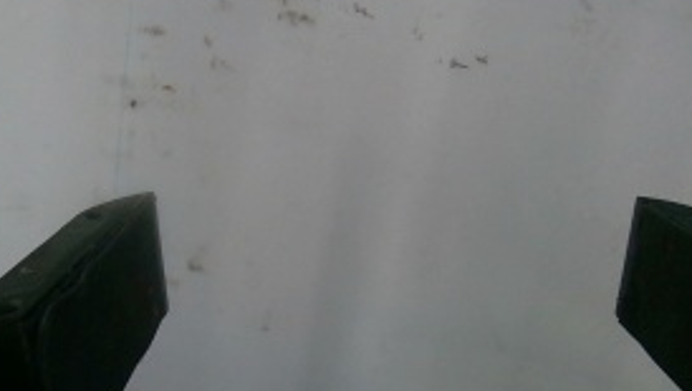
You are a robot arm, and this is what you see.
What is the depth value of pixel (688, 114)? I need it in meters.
approx. 0.227 m
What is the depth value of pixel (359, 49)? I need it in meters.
approx. 0.224 m
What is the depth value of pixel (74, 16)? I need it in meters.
approx. 0.224 m
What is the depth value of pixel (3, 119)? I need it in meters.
approx. 0.235 m
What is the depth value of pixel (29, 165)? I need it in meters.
approx. 0.239 m
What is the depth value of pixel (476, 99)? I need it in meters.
approx. 0.228 m
